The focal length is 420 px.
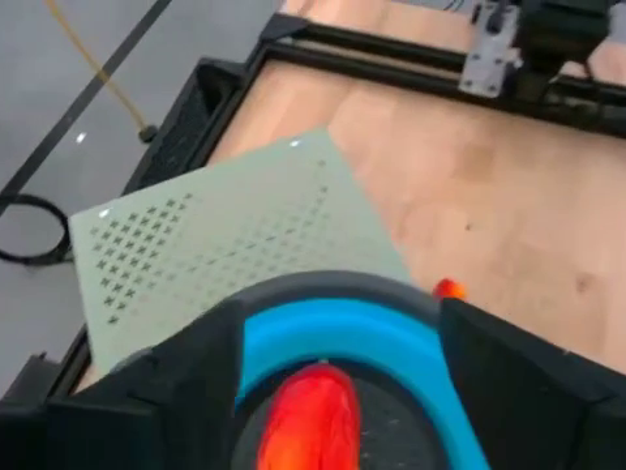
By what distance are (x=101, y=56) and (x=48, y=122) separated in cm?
41.5

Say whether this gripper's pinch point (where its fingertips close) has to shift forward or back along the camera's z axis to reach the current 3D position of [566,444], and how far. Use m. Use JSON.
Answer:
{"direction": "back", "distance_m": 0.047}

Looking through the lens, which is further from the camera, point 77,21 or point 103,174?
point 77,21

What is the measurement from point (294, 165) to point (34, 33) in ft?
7.65

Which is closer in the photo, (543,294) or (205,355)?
(205,355)

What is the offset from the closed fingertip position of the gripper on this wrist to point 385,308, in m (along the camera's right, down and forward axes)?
(0.032, 0.020, 0.119)

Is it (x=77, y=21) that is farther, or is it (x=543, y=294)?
(x=77, y=21)

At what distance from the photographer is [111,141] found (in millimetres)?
1681

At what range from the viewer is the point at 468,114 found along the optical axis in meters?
0.57

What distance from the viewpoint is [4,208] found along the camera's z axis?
1.50 meters

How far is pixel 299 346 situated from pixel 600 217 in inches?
17.01

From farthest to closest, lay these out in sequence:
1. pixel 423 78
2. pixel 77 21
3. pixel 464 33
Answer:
1. pixel 77 21
2. pixel 464 33
3. pixel 423 78

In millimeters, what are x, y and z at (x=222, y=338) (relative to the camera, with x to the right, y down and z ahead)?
(-18, 21, 83)

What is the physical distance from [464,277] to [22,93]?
2.11 meters

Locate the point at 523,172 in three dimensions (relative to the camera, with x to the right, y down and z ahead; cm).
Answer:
(26.0, -7.6, 52.8)

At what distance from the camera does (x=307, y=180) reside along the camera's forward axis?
352 millimetres

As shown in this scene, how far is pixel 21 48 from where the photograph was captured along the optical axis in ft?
6.44

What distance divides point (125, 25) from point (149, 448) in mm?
2400

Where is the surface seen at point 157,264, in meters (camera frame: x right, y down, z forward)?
(-0.119, 0.022, 0.319)

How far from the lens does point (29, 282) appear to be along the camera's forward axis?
139.9 centimetres

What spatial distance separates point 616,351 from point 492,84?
35.3cm

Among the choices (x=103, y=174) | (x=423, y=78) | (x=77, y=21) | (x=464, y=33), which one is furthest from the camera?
(x=77, y=21)

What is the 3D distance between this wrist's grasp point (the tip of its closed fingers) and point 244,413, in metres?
0.17

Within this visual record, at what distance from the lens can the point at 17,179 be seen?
5.271 ft

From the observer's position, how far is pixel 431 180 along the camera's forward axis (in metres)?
0.53

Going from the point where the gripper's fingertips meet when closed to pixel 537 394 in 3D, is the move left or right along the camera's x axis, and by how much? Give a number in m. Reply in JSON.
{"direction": "right", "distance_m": 0.030}

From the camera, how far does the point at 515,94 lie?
1.824 feet
